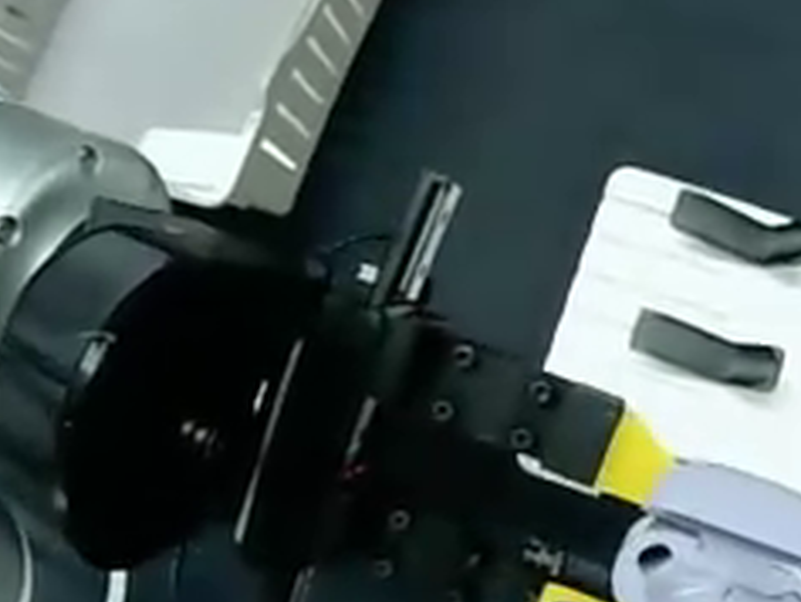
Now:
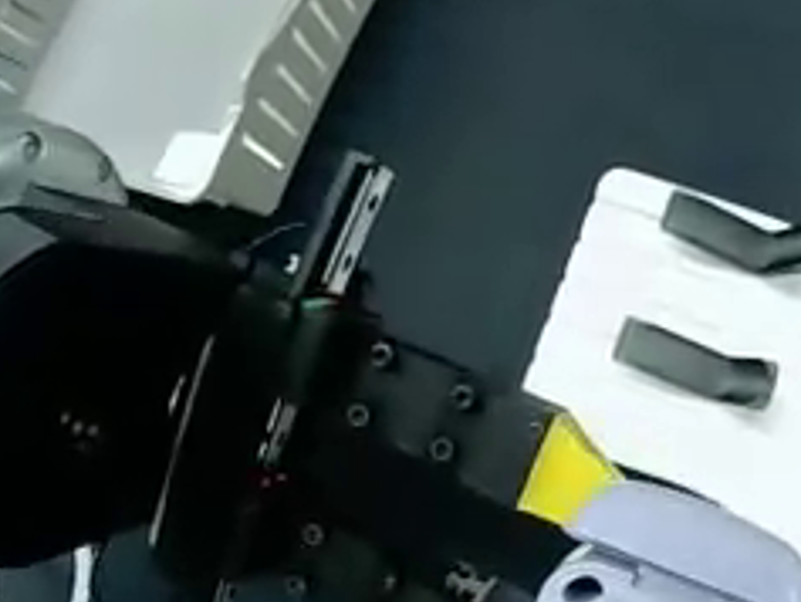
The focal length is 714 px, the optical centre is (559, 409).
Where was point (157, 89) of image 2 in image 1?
[161, 92]
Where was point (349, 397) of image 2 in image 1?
[432, 395]
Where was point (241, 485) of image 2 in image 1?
[326, 478]
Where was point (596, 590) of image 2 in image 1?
[666, 555]
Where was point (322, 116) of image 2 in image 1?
[332, 118]
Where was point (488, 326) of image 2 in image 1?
[510, 318]
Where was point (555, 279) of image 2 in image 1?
[570, 272]
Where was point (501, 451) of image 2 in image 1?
[576, 438]
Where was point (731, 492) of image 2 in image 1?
[740, 468]
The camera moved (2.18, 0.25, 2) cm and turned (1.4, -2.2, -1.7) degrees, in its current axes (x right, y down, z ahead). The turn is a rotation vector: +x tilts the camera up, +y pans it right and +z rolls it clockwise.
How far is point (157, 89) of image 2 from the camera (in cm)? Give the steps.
Match in image 1: (161, 92)
Lens distortion: too large to triangulate
Depth by eye ≈ 39.1 cm
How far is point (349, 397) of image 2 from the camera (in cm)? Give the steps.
Match in image 1: (432, 395)
Lens distortion: small
Corrected for the turn = (432, 395) rotated by (-1.4, 2.2, 1.7) degrees = (460, 409)
Disparity in x = 460 - 349 = 111 px
Pixels from centre = 460 - 559 = -99 px
Depth = (focal length * move right - pixels from centre * move ahead) / disparity = (714 * 2.18 - (-99) * 2) / 111 = (1556.52 - (-198)) / 111 = 1754.52 / 111 = 15.8 cm
